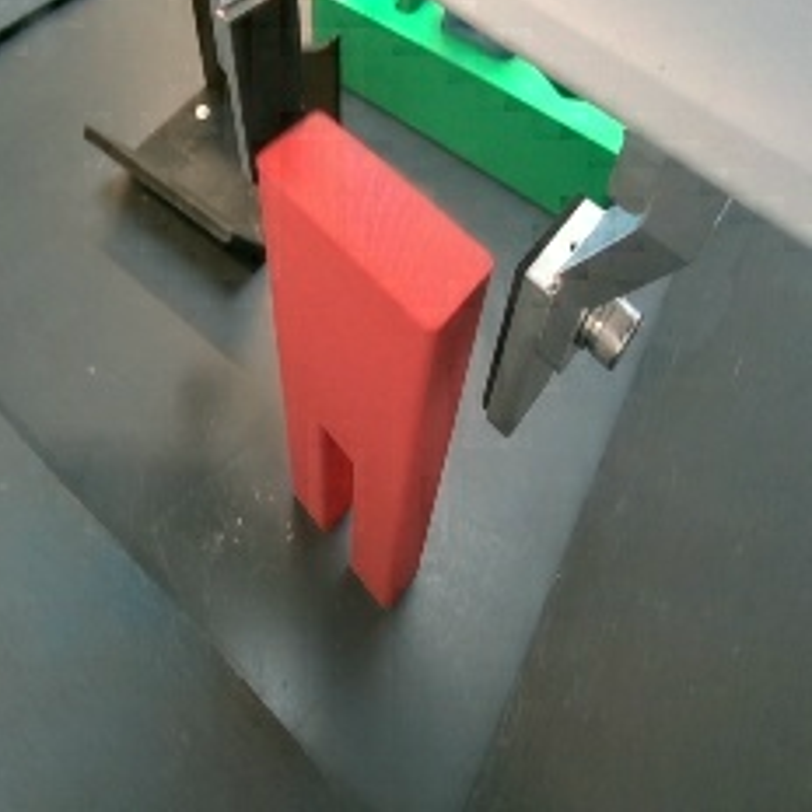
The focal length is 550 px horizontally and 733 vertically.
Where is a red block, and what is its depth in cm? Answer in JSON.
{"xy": [379, 295], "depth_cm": 12.9}
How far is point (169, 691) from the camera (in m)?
0.198
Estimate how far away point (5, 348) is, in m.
0.304
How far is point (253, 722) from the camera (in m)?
0.205
